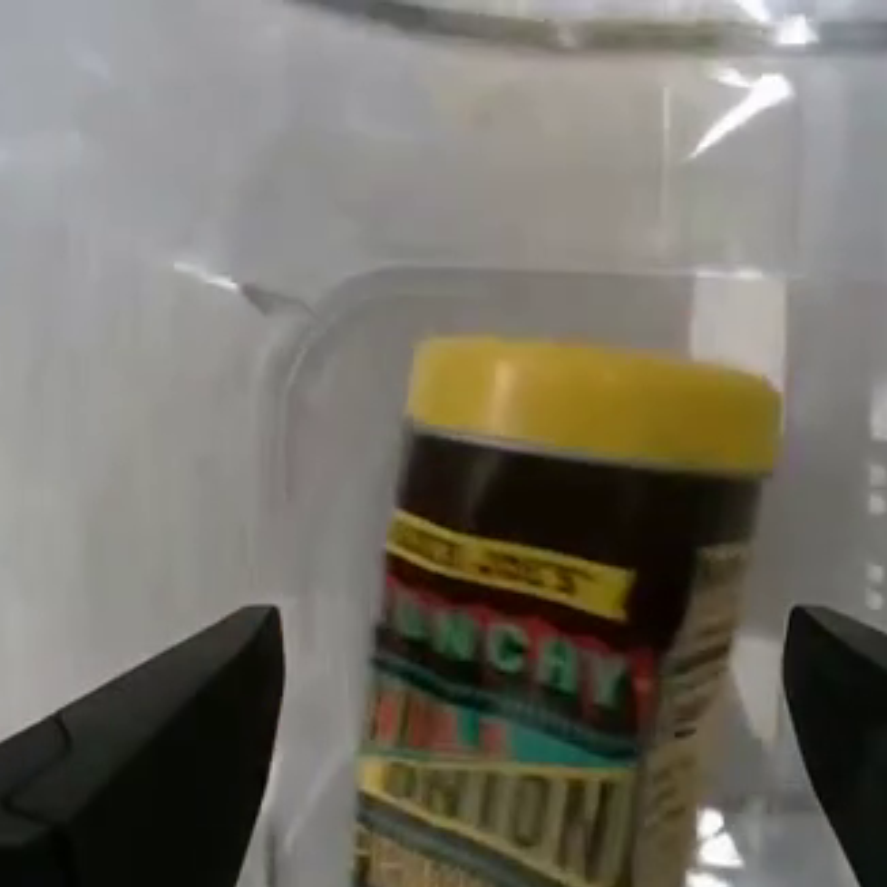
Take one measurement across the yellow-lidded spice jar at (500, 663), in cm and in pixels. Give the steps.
Physical size ≈ 4.1 cm
Endpoints: (371, 645), (713, 695)
Apparent size = √((713 - 371)² + (695 - 645)²) = 346 px
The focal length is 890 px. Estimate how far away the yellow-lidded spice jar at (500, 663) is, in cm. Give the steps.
Depth = focal length × physical size / apparent size = 890 × 4.1 / 346 = 10.5 cm
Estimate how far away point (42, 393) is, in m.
0.16
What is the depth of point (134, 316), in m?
0.15
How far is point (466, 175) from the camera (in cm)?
14.3
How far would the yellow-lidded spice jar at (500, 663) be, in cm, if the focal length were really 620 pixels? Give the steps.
Depth = focal length × physical size / apparent size = 620 × 4.1 / 346 = 7.3 cm
